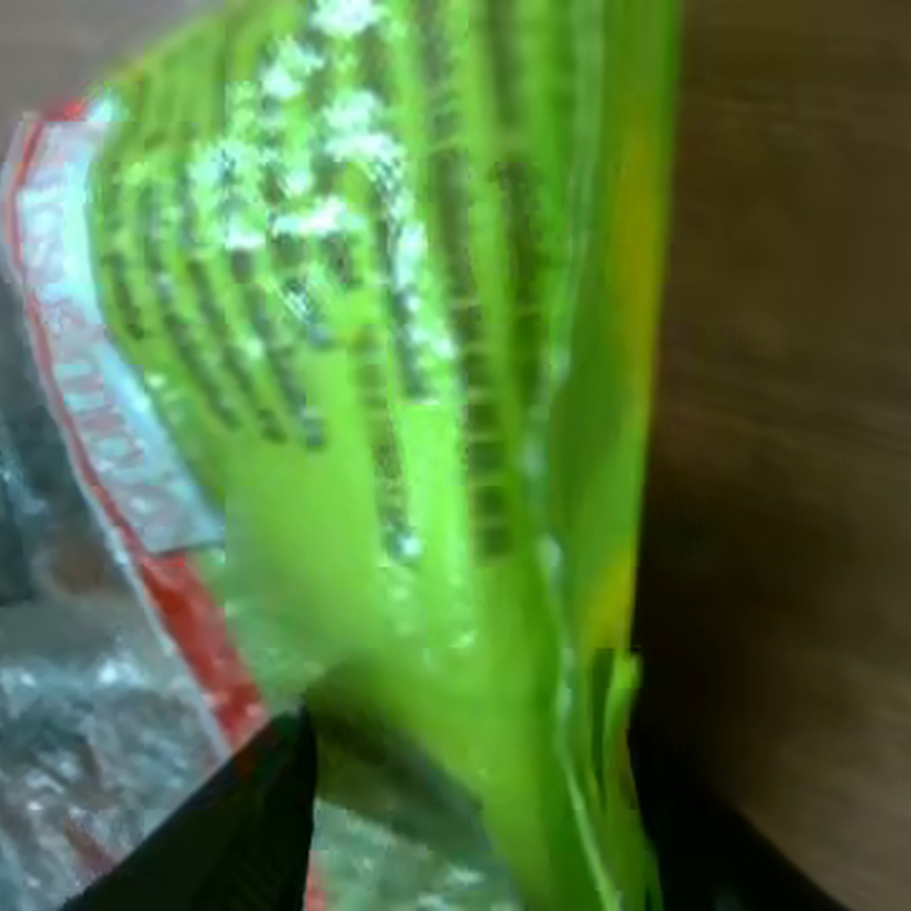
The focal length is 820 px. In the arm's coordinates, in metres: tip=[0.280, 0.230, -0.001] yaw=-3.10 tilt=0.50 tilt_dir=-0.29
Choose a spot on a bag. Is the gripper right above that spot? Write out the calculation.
Bag: at (368, 380)
Spot straight below the gripper: (458, 754)
Gap right in the picture ≈ 0.001 m
Gap up in the picture ≈ 0.047 m
Picture right, in the arm's axes = (cos(yaw), sin(yaw)) = (cos(-3.10), sin(-3.10)) = (-0.999, -0.042)
Picture up, in the arm's axes = (-sin(yaw), cos(yaw)) = (0.042, -0.999)
Move = gap right * picture right + gap up * picture up = 0.001 * (-0.999, -0.042) + 0.047 * (0.042, -0.999) = (0.001, -0.047) m
Goal = tip + move = (0.280, 0.230) + (0.001, -0.047) = (0.281, 0.183) m
Distance to move = sqrt(0.001^2 + (-0.047)^2) = 0.047 m
Lined up (within 0.02 m)? 0.047 >= 0.02, so no
